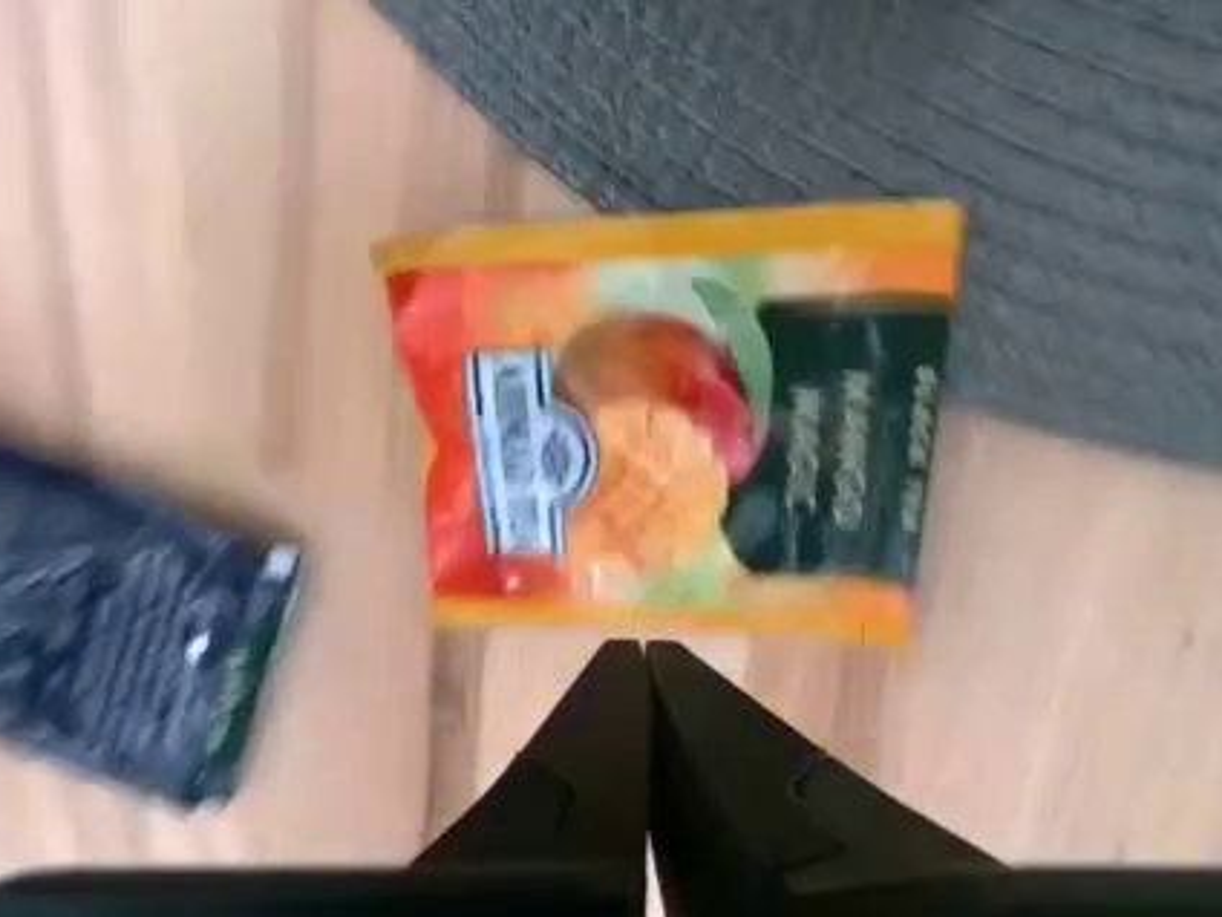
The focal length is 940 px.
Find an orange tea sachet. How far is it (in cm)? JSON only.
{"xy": [678, 364], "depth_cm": 12.8}
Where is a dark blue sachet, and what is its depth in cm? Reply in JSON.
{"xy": [70, 615], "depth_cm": 16.1}
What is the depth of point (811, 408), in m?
0.129
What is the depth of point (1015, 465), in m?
0.133
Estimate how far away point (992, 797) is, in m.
0.155
